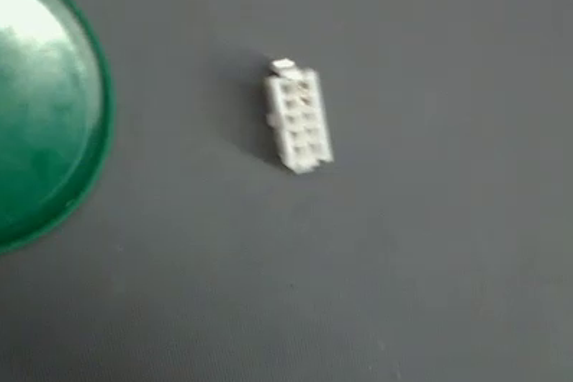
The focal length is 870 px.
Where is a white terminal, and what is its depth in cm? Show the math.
Location: (297, 120)
Opposite edges: (286, 59), (306, 170)
Apparent size = sqrt((306 - 286)^2 + (170 - 59)^2) = 113 px
Actual size ≈ 3.3 cm
Distance = focal length * actual size / apparent size = 870 * 3.3 / 113 = 25.4 cm
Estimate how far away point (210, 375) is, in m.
0.27
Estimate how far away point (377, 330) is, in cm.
27.3
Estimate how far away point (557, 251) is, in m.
0.28
